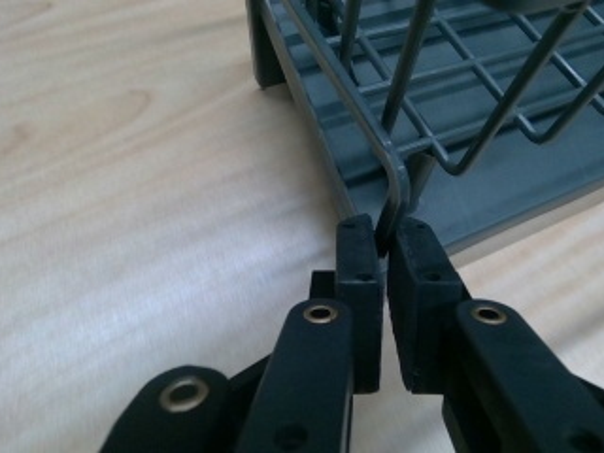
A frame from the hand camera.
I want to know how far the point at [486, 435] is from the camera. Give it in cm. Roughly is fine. 6
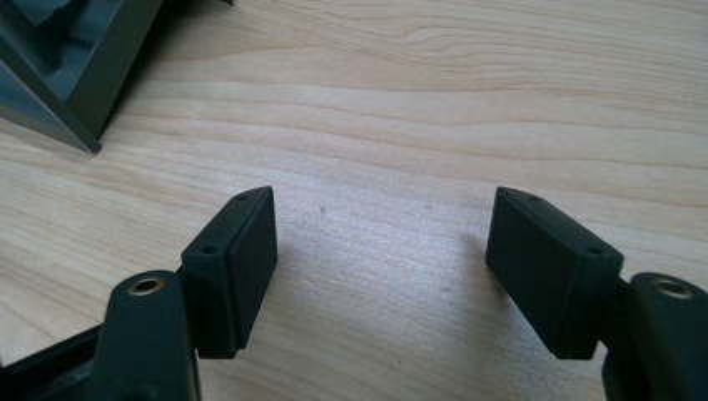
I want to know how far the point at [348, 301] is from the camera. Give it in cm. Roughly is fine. 10
